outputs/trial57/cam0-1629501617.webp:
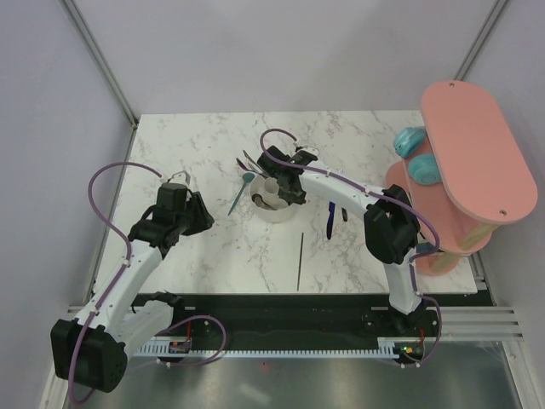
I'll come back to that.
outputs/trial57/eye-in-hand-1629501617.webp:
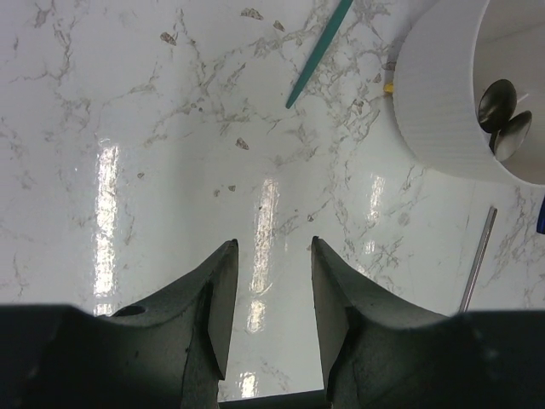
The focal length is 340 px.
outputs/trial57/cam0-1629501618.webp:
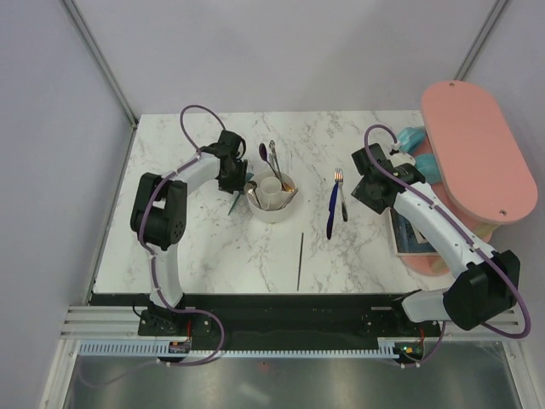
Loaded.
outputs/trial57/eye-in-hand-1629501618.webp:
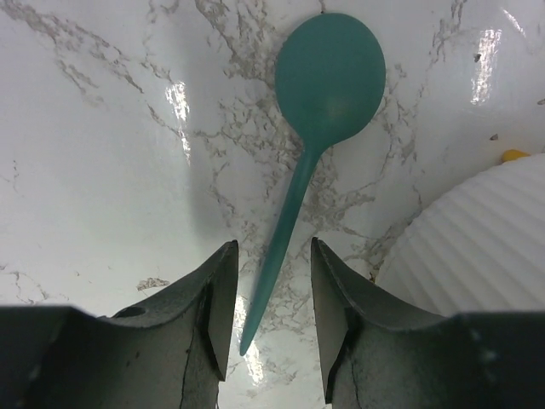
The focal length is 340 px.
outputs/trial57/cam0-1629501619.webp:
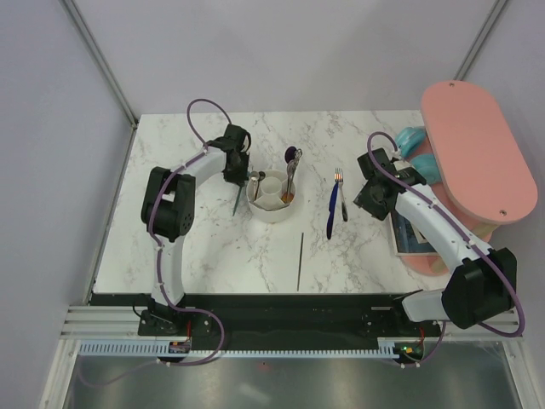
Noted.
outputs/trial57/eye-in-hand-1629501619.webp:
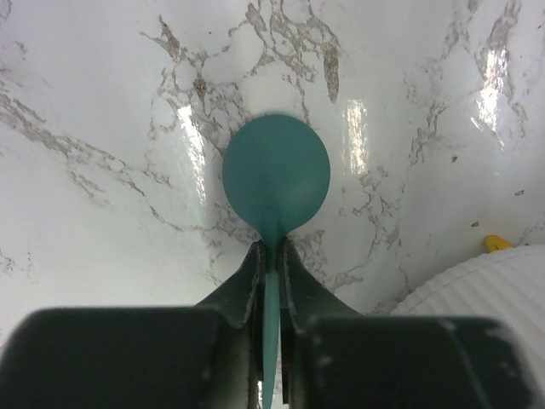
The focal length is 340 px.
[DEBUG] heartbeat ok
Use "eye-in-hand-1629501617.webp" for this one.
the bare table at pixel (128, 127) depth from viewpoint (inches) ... 9
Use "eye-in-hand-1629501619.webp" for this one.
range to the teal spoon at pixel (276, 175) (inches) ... 5
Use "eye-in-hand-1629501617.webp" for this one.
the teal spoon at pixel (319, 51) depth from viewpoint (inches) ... 10
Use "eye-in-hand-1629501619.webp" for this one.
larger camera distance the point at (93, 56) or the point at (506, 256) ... point at (506, 256)
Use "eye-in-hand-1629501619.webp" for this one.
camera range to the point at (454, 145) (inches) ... 5
